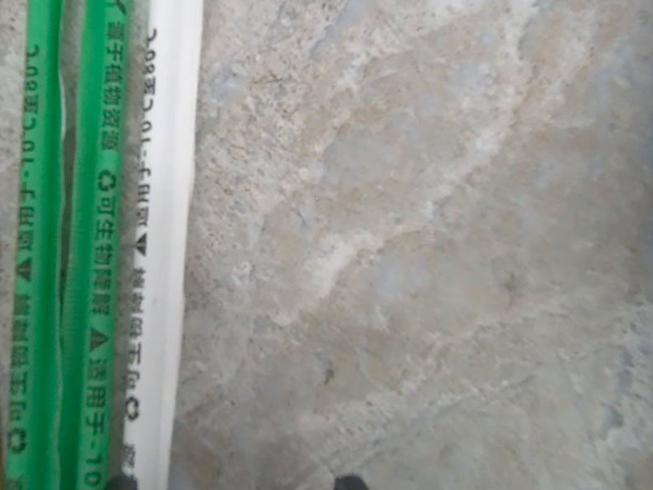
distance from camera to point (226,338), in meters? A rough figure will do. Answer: 0.12
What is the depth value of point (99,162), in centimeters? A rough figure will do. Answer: 11
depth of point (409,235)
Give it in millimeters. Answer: 126
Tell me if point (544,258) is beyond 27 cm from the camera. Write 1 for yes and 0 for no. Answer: 0
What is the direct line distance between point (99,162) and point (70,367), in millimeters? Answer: 38
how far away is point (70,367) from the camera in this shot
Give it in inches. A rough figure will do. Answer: 4
